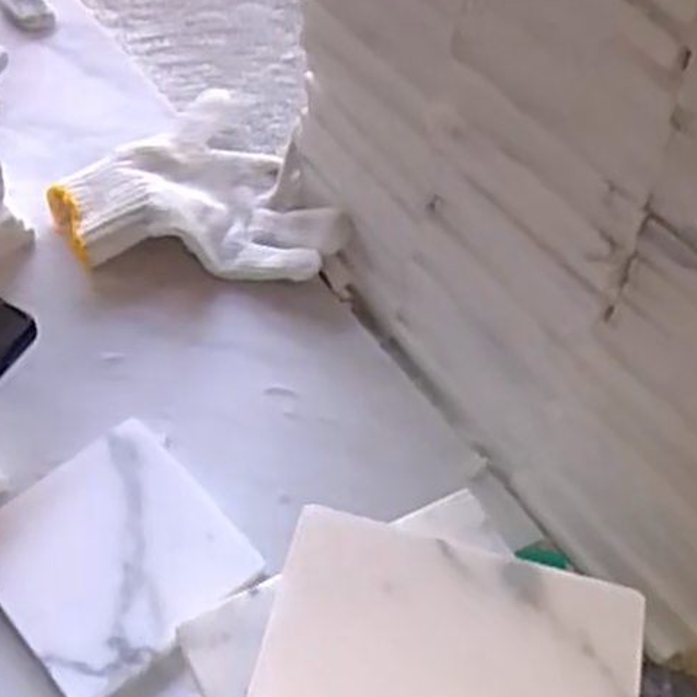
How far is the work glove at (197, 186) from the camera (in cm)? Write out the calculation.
Edge pixels: (48, 207), (338, 209)
True size ≈ 16.2 cm
Size in the image = √((338 - 48)² + (209 - 207)²) = 290 px
Focal length ≈ 1100 px
Depth = focal length · true size / size in the image = 1100 · 16.2 / 290 = 61.4 cm
